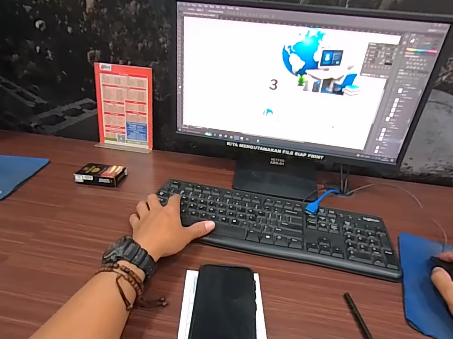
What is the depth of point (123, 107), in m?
0.720
